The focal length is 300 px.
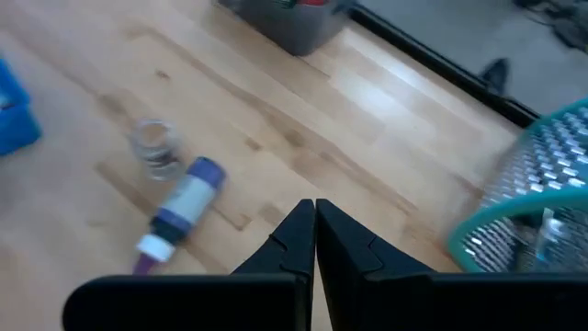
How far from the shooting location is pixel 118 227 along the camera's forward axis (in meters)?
0.27

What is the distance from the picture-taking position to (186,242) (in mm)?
276

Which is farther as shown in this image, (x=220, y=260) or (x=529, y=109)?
(x=529, y=109)

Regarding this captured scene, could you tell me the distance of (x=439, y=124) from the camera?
0.40 m

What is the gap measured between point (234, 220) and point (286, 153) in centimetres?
9.5

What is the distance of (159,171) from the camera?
285 millimetres

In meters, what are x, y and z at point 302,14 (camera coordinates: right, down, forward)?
(0.010, -0.174, 0.340)

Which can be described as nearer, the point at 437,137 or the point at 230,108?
the point at 230,108

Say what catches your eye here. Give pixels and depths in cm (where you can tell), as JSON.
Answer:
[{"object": "small glass jar", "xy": [156, 147]}, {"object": "purple-capped bottle", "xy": [184, 211], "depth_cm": 25.6}]

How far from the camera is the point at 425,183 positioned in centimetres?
34.9

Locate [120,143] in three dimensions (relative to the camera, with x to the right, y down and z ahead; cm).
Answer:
(-18.1, -2.3, 30.8)

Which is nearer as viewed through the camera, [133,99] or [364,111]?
[133,99]

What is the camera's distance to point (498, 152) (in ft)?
1.28

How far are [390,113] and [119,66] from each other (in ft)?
1.12

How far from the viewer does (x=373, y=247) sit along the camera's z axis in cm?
6.8

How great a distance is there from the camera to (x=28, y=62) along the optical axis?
335 millimetres

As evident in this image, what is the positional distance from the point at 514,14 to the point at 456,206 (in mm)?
2588

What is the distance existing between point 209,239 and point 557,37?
9.393ft
